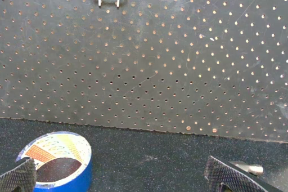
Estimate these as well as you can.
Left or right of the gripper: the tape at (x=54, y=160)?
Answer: Left.
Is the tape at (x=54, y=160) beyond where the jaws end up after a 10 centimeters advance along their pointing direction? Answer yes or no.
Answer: Yes.
